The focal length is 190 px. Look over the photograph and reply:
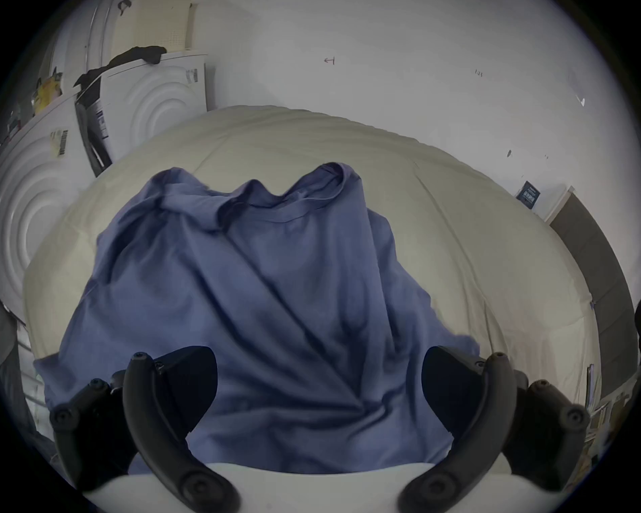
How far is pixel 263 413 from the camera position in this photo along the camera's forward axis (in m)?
0.096

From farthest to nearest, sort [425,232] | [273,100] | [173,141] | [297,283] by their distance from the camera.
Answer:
[273,100], [173,141], [425,232], [297,283]

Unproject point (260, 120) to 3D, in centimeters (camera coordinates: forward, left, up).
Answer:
(46.9, 18.0, 41.4)

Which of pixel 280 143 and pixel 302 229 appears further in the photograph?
pixel 280 143

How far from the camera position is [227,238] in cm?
16.8

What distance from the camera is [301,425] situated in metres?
0.095

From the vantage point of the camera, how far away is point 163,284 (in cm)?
13.8

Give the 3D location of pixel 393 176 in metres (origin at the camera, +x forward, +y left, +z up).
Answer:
(0.325, -0.138, 0.150)

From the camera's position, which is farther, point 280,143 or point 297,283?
point 280,143

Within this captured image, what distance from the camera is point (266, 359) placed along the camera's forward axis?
120 millimetres

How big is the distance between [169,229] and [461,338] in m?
0.336

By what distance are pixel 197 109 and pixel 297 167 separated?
33.58 inches

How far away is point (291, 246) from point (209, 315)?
0.097 metres

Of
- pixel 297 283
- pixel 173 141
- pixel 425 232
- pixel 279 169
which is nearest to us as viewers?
pixel 297 283

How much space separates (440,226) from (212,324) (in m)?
0.308

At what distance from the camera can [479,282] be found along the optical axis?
0.195m

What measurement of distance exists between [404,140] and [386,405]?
2.435ft

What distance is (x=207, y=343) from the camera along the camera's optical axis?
117 mm

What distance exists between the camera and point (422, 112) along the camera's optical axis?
2.014 ft

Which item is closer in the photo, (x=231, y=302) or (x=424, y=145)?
(x=231, y=302)

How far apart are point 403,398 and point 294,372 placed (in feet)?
0.284

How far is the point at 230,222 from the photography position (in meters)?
0.179

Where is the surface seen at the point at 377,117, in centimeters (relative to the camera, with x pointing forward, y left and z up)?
(69.3, -25.7, 62.7)
